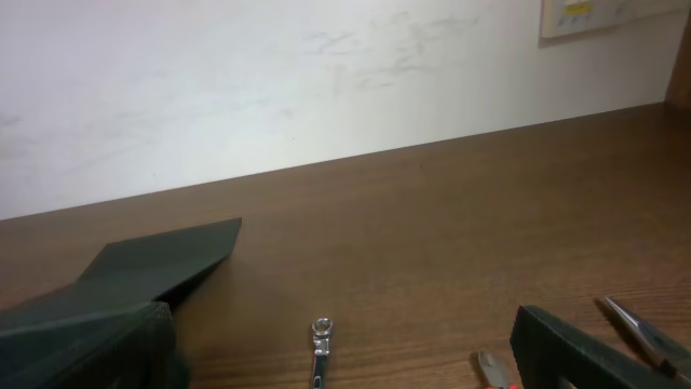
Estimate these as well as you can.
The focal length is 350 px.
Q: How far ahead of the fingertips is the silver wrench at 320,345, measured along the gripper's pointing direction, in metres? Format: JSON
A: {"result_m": 0.143}
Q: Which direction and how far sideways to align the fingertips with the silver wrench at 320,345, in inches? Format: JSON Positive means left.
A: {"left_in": 0.8}
